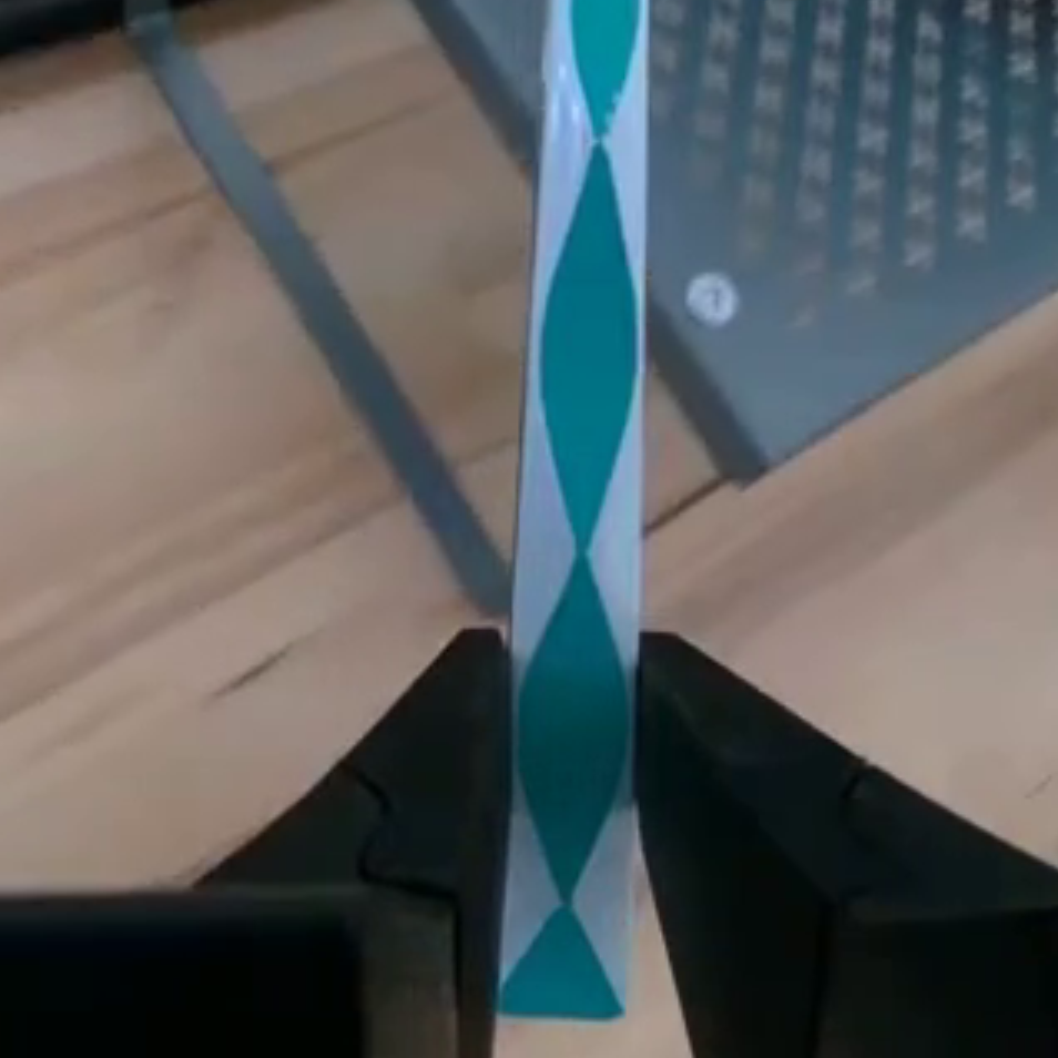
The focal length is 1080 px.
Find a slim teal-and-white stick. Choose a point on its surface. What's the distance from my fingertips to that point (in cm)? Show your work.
Where the fingertips would meet: at (574, 692), depth ≈ 11.0 cm
Slim teal-and-white stick: at (580, 464), depth ≈ 10.1 cm
Ahead = object depth - fingertip depth = 10.1 - 11.0 = -0.9 cm
Right of the fingertips ≈ 0.0 cm
Down from the fingertips ≈ -2.3 cm
Distance = √(ahead² + right² + down²) = √((-0.9)² + 0.0² + (-2.3)²) = 2.5 cm
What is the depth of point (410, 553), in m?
0.317
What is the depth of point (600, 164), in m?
0.104
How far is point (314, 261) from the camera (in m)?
0.336
